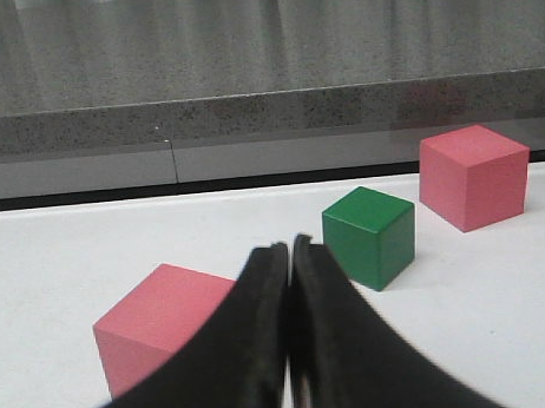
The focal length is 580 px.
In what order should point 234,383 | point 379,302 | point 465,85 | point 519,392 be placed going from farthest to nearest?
point 465,85 → point 379,302 → point 519,392 → point 234,383

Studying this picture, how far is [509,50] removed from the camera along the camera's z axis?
0.543 metres

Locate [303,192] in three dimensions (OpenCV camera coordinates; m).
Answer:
(0.029, -0.010, 0.534)

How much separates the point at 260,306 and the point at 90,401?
0.299 m

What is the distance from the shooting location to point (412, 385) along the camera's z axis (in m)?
0.066

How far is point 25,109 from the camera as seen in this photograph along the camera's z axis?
515 mm

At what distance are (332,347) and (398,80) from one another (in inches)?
17.68

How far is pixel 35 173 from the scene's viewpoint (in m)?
0.538

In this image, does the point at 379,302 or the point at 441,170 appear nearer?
the point at 379,302

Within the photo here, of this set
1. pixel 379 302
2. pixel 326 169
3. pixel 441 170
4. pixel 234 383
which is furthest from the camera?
pixel 326 169

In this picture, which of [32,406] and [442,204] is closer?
[32,406]

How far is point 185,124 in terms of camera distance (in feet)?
1.682

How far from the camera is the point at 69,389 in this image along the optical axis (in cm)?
36.2

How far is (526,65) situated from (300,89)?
19.9 cm

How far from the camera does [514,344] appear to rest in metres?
0.353

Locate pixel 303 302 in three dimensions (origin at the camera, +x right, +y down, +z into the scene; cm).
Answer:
(0.5, 1.6, 9.4)

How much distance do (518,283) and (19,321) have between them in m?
0.344

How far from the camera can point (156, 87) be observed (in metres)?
0.541

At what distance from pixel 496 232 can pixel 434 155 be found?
7.5 centimetres

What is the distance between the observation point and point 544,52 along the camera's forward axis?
52.9 cm

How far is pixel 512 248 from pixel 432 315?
0.320 ft

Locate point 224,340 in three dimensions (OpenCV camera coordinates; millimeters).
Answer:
(-6, 18, 79)

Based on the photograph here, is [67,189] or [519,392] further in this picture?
[67,189]
